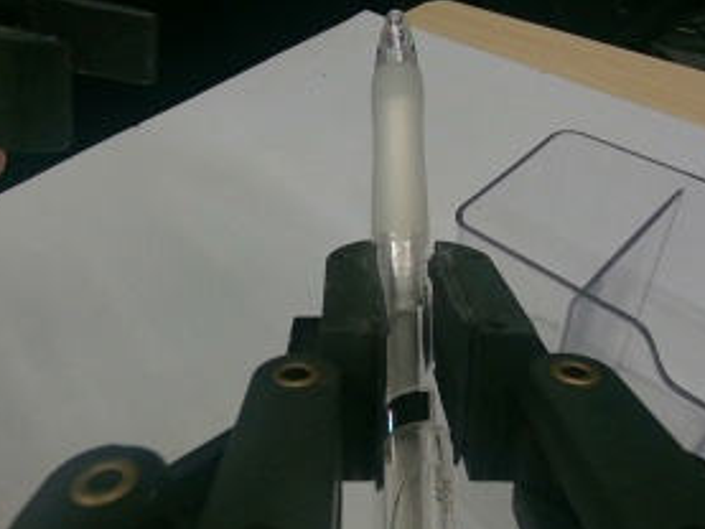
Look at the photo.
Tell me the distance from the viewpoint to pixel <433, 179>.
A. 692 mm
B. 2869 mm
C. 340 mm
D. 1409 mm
C. 340 mm
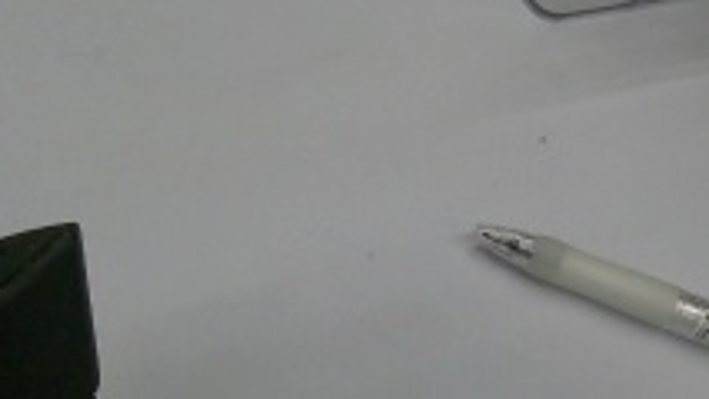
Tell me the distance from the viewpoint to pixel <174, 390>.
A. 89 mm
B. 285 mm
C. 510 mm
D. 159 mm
D. 159 mm
